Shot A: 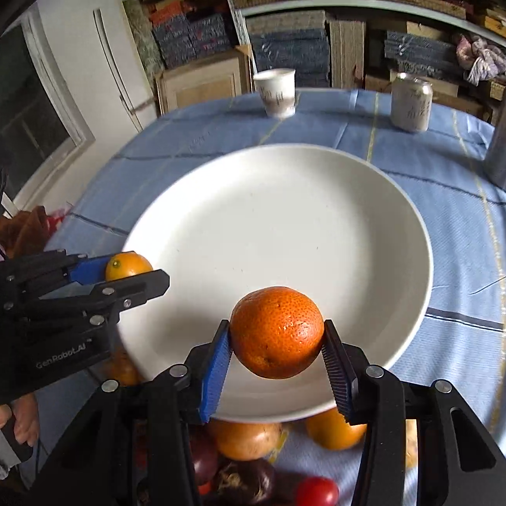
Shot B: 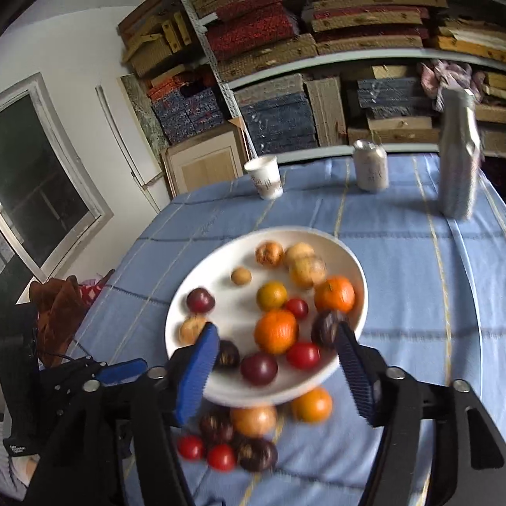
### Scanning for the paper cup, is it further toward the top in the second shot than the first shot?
no

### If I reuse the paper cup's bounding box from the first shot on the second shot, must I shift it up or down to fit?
down

